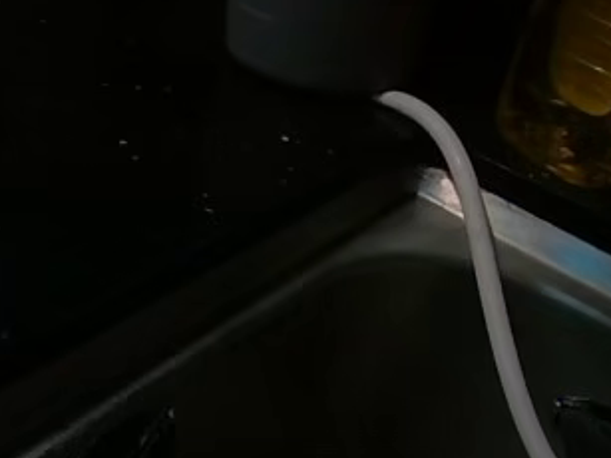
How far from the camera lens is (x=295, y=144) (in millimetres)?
388

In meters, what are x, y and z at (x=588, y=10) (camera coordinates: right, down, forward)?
(0.134, -0.103, 0.394)

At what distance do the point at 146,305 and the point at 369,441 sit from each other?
196 mm

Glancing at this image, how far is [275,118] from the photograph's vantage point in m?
0.403

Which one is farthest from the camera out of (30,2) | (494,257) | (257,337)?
(30,2)

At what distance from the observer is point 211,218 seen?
327mm

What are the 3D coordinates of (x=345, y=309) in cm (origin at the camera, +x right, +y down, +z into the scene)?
(1.8, 3.8, 37.7)

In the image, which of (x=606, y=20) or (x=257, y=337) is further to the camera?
(x=606, y=20)

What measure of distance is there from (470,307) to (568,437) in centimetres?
29.2

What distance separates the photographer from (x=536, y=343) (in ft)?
1.287

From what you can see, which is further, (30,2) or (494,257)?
(30,2)

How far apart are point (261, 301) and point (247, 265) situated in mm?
18

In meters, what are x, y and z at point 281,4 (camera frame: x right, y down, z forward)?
(-0.012, -0.110, 0.408)

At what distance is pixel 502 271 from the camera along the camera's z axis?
391mm

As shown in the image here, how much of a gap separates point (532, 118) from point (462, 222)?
67 millimetres

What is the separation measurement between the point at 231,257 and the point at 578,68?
0.203m

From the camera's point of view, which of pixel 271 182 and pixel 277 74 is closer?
pixel 271 182

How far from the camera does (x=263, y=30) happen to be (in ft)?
1.376

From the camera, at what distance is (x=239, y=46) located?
0.437 meters

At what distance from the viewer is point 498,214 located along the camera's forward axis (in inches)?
15.93

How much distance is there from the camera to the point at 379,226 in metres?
0.395

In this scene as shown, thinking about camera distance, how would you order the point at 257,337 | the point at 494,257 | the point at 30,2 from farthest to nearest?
the point at 30,2 > the point at 494,257 > the point at 257,337

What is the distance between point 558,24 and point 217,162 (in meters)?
0.183
